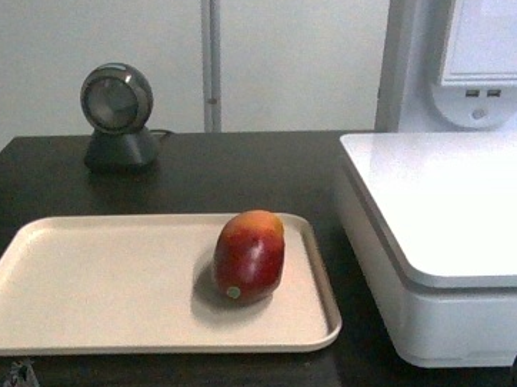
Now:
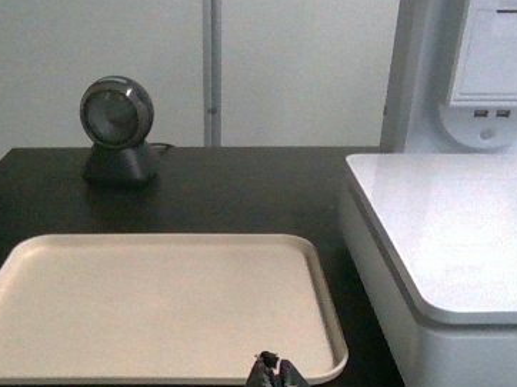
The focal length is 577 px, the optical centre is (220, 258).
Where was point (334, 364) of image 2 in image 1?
[329, 332]
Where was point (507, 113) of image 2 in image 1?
[498, 92]
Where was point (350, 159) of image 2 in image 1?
[344, 138]
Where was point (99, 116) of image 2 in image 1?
[99, 103]
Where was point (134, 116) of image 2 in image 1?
[134, 102]
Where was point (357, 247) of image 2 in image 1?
[351, 223]
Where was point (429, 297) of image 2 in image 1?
[417, 264]
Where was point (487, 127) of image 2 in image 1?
[479, 107]
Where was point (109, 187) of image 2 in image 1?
[110, 172]
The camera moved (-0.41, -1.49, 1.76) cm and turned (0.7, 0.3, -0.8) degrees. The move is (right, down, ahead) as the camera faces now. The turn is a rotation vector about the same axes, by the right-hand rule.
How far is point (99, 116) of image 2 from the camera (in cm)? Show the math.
In image 1: (99, 103)
Lens distortion: small
With the camera's turn undone = (99, 103) rotated by (-0.7, -0.3, 0.8) degrees = (98, 109)
Parallax in y = 109 - 116 = -7 px, too small to triangulate
Estimated depth ≈ 71.4 cm
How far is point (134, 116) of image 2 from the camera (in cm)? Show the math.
In image 1: (134, 102)
Lens distortion: small
With the camera's turn undone = (134, 102) rotated by (-0.7, -0.3, 0.8) degrees = (133, 108)
Parallax in y = 108 - 116 = -8 px, too small to triangulate
Estimated depth ≈ 70.6 cm
